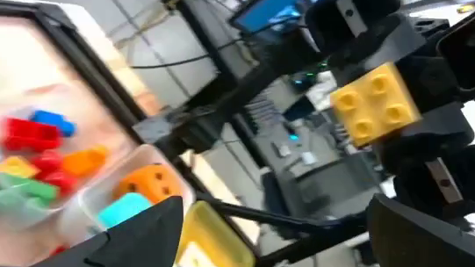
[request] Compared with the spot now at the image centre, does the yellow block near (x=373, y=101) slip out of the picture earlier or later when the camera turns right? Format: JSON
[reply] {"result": "later"}
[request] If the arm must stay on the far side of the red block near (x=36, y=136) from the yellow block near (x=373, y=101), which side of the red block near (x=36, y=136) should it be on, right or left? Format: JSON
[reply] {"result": "left"}
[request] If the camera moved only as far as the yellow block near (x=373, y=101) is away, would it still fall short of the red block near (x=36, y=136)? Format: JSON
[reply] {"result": "yes"}
